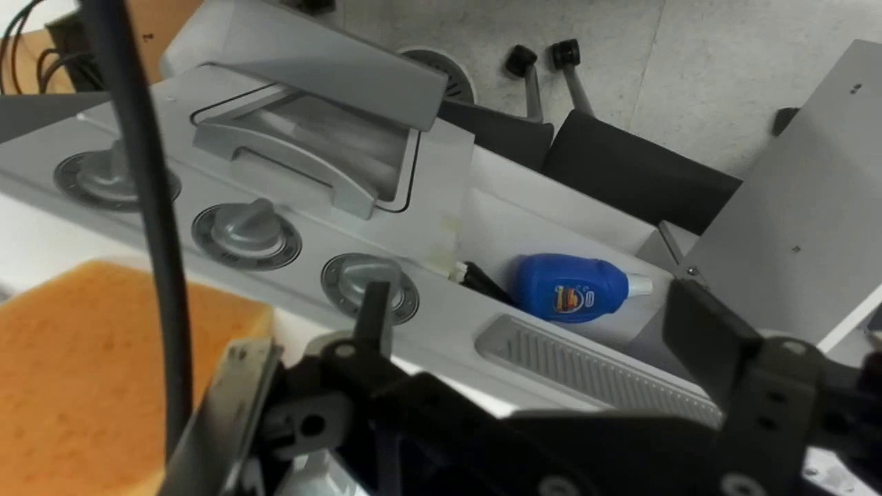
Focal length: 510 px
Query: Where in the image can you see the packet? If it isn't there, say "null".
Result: null
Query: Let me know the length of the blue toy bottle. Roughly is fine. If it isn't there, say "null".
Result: Roughly 5 in.
